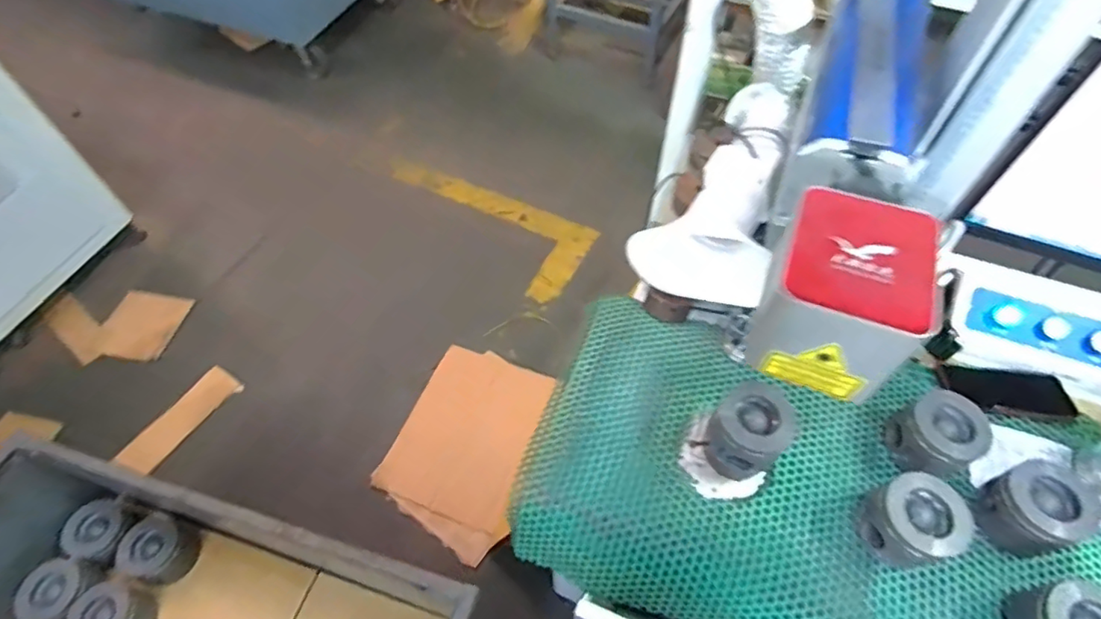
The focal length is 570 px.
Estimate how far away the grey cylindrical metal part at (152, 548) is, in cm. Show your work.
Edge pixels: (122, 537), (195, 563)
Actual size ≈ 12.9 cm
Size in the image = sqrt((195 - 122)^2 + (563 - 537)^2) = 77 px
Depth = focal length * actual size / size in the image = 570 * 12.9 / 77 = 95.5 cm
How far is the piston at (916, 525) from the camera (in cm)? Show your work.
Edge pixels: (855, 520), (974, 521)
Actual size ≈ 13.5 cm
Size in the image = sqrt((974 - 855)^2 + (521 - 520)^2) = 119 px
Depth = focal length * actual size / size in the image = 570 * 13.5 / 119 = 64.7 cm
